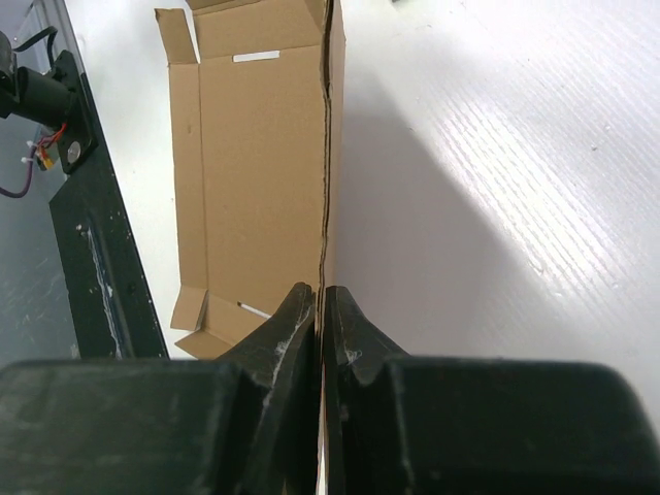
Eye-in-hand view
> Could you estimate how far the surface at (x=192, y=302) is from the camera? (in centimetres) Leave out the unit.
34.4
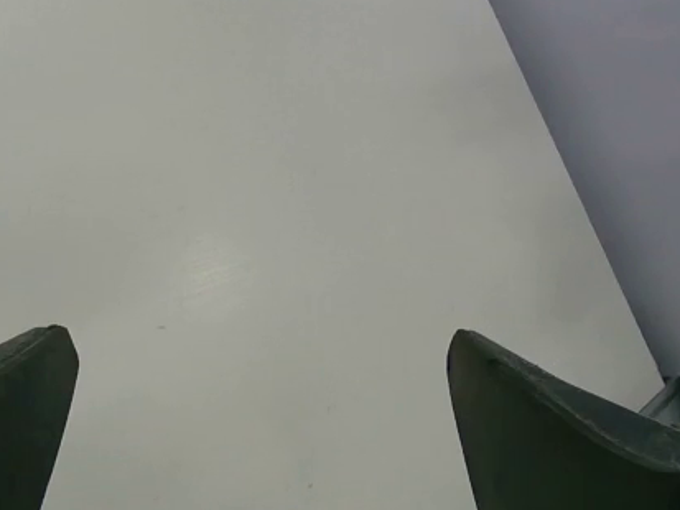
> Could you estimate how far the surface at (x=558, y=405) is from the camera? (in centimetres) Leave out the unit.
10.0
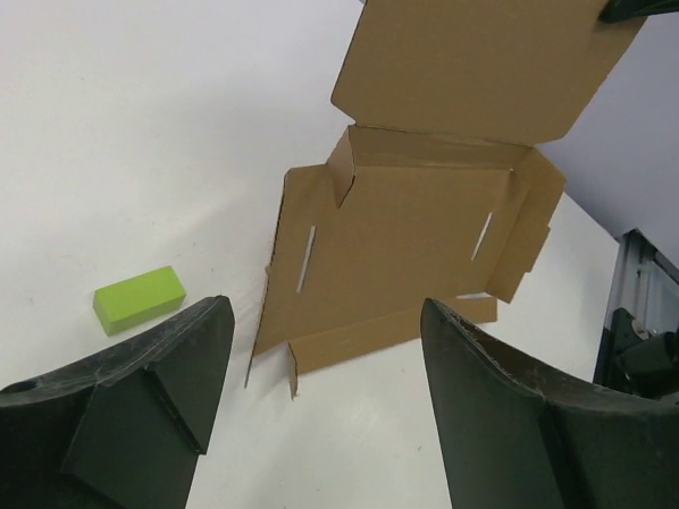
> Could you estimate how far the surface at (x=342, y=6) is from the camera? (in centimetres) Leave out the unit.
68.0
